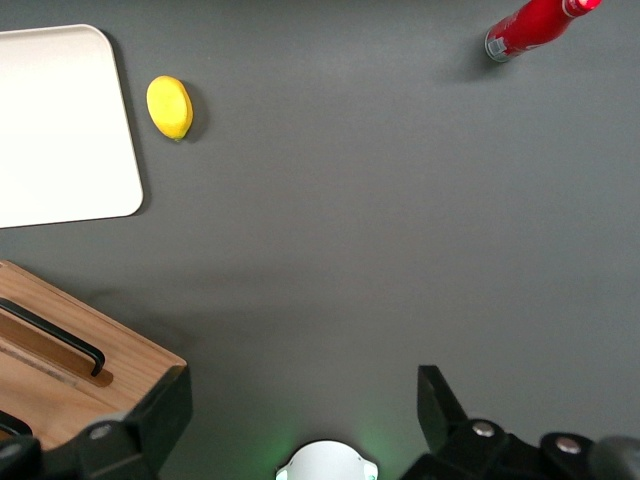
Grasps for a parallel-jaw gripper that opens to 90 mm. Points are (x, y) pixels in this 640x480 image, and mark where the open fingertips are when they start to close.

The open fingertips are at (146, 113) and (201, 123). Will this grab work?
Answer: Yes

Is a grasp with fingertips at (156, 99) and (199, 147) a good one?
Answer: No

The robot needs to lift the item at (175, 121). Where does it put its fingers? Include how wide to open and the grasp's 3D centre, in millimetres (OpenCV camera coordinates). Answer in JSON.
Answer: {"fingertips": [[147, 115], [199, 94]], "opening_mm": 82, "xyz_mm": [-216, -194, 548]}

